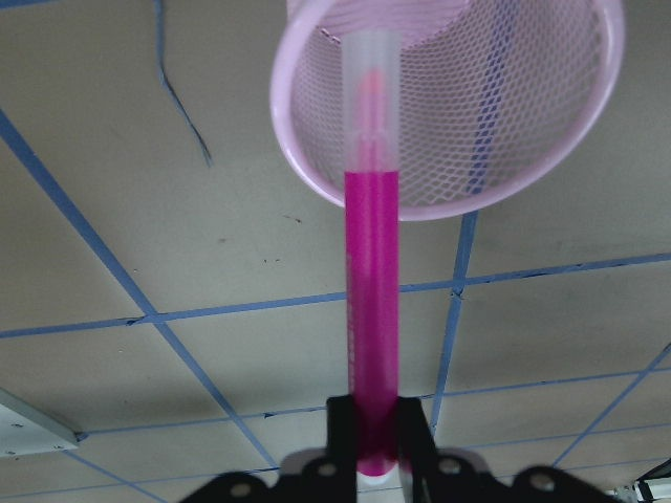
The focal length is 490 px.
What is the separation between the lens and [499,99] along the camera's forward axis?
171 millimetres

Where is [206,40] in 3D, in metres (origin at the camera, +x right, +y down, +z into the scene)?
(-0.056, -0.091, 0.209)

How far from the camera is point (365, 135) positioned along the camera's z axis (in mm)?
131

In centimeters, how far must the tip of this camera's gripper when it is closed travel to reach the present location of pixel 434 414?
49.8

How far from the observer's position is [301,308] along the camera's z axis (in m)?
0.39

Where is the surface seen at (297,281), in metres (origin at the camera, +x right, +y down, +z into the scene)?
(-0.030, 0.022, 0.360)

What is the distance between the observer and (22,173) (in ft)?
0.85

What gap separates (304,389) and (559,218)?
318mm

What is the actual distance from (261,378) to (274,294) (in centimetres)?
15.8

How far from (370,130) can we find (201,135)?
0.14 m

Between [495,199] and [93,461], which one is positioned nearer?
[495,199]

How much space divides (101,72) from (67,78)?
16 millimetres

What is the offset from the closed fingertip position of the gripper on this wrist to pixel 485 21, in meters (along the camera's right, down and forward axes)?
(0.045, -0.146, 0.027)

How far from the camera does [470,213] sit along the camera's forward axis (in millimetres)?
314

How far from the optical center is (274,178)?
0.28 metres

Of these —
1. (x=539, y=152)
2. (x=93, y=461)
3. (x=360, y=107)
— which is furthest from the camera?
(x=93, y=461)

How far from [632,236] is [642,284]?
0.257 ft

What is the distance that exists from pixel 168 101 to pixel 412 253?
0.618 ft

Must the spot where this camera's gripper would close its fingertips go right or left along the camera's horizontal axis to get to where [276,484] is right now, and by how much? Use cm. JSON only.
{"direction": "left", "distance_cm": 2.6}

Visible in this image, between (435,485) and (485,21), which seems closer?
(435,485)

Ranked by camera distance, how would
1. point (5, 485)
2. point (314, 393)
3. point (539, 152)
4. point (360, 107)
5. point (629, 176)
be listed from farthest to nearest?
point (5, 485)
point (314, 393)
point (629, 176)
point (539, 152)
point (360, 107)

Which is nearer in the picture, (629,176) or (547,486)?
(547,486)

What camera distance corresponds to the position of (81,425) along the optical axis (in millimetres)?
559

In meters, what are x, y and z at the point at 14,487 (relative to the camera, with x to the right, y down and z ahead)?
(-0.508, 0.371, 0.758)

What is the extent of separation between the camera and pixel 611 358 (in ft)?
1.71

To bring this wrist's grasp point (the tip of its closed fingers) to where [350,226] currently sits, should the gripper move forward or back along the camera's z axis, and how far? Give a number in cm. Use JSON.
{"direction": "back", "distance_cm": 2.2}

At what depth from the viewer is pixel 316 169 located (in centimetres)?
14.6
